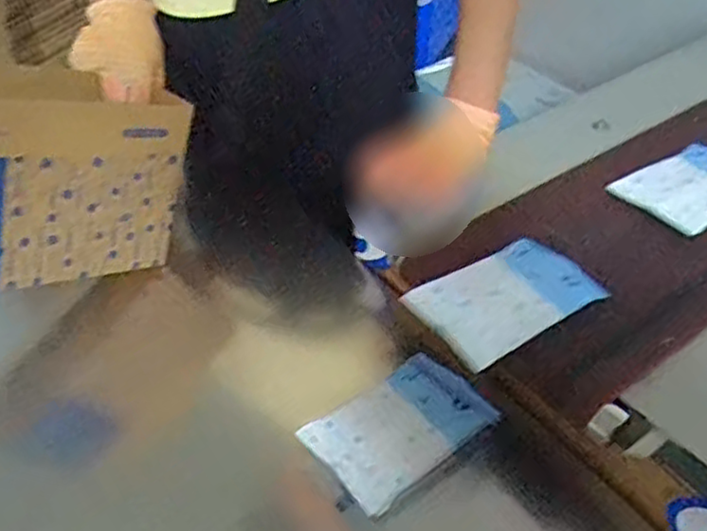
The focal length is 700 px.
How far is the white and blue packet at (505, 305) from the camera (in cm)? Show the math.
Opposite edges: (401, 300), (608, 294)
True size ≈ 15.8 cm
Size in the image = √((608 - 401)² + (300 - 294)²) = 207 px
Depth = focal length · true size / size in the image = 700 · 15.8 / 207 = 53.4 cm
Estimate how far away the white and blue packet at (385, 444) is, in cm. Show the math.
Opposite edges: (335, 477), (459, 375)
True size ≈ 12.2 cm
Size in the image = √((459 - 335)² + (477 - 375)²) = 161 px
Depth = focal length · true size / size in the image = 700 · 12.2 / 161 = 53.0 cm
